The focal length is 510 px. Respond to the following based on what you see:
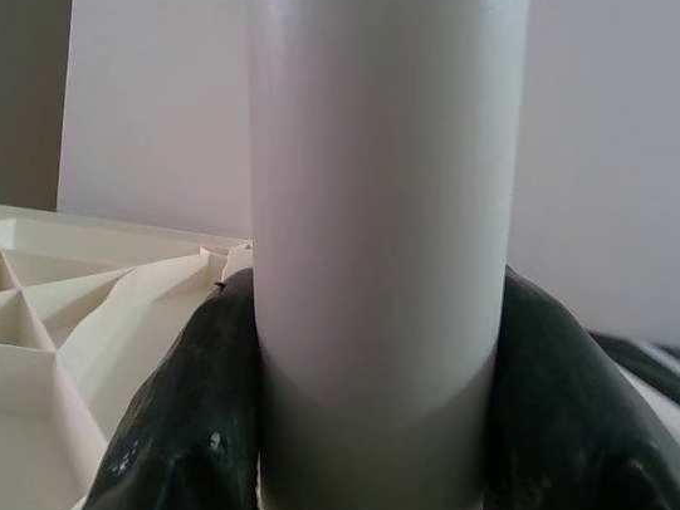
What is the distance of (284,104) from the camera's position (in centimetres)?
5.8

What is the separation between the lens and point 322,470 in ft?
0.22

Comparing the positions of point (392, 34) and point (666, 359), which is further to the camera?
point (666, 359)

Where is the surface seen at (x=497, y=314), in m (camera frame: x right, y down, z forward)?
(0.020, 0.008, 0.067)

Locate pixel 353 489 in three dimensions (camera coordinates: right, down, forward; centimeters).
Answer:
(0.2, 3.0, 6.6)

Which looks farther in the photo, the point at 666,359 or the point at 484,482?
the point at 666,359

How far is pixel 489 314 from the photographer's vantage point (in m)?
0.07

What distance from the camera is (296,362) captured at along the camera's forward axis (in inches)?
2.50

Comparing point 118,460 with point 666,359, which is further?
point 666,359

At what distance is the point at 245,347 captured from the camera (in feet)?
0.22

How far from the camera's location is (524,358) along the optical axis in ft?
0.21

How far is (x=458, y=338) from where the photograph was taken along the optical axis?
0.06 m

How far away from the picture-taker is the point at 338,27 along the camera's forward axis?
0.05 meters

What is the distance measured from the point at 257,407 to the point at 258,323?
11 mm

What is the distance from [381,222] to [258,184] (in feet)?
0.06

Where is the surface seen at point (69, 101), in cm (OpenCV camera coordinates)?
(-32.1, -18.3, 58.5)

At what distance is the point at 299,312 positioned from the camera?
0.201ft

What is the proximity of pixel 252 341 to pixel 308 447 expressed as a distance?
1.5 centimetres
